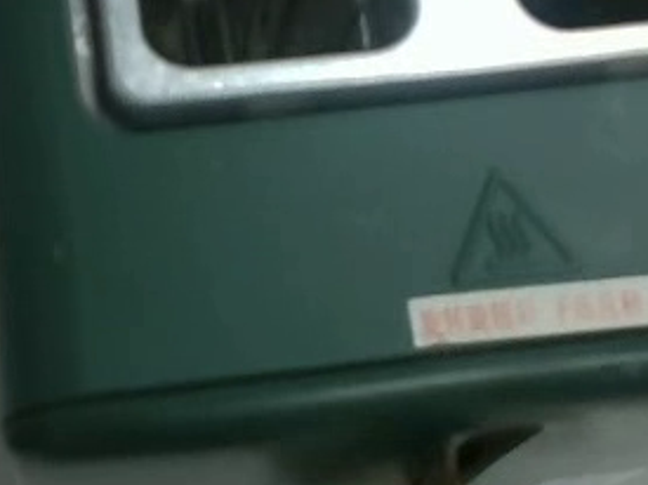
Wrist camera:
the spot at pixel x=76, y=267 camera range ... 175mm.
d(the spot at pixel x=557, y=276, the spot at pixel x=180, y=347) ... 48mm.
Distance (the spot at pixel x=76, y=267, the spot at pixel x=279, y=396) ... 30mm.
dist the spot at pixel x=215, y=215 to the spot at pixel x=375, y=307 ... 23mm.
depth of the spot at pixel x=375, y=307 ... 178mm.
